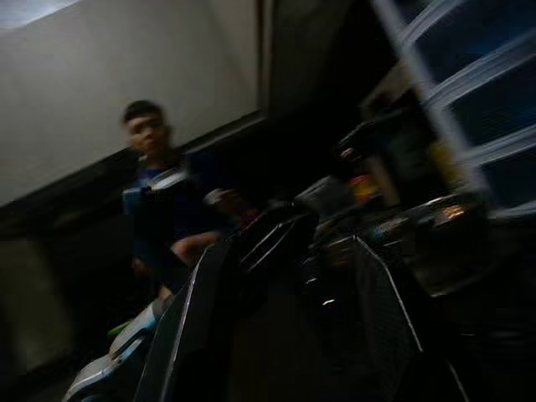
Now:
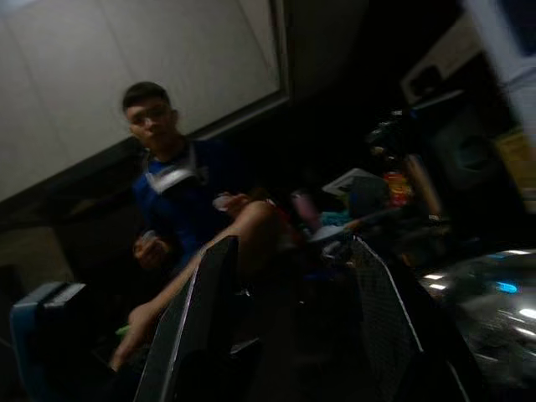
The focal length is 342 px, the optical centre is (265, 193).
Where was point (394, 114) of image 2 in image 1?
[358, 126]
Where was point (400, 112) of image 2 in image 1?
[363, 124]
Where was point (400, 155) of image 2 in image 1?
[364, 156]
